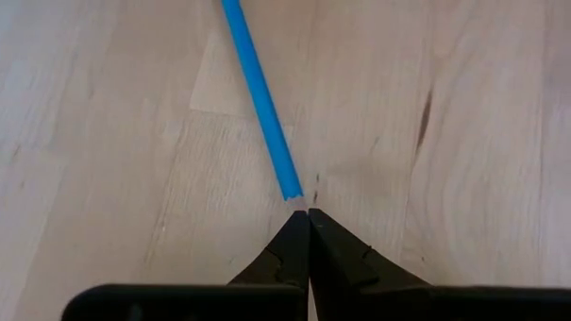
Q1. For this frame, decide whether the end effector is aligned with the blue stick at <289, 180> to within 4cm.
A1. Yes.

